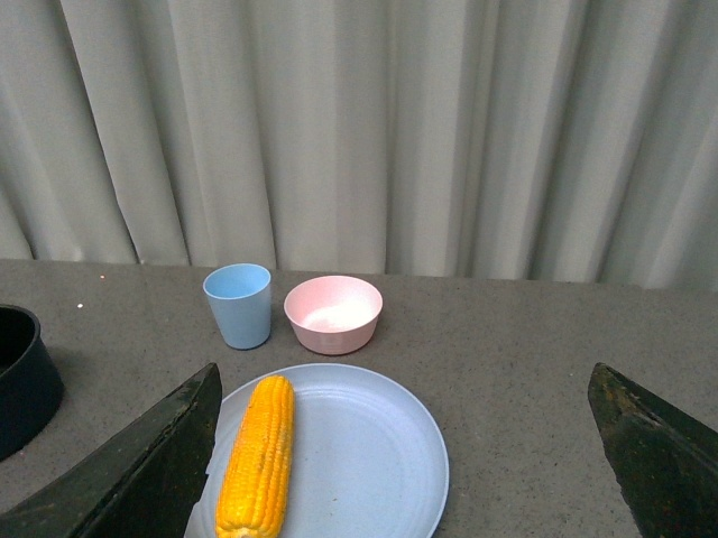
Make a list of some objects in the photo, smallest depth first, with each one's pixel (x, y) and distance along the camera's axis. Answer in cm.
1. yellow corn cob: [252, 499], 31.6 cm
2. light blue plate: [370, 460], 39.6 cm
3. black pot: [31, 388], 42.1 cm
4. blue cup: [239, 295], 55.2 cm
5. pink bowl: [329, 315], 58.5 cm
6. gray curtain: [569, 140], 60.6 cm

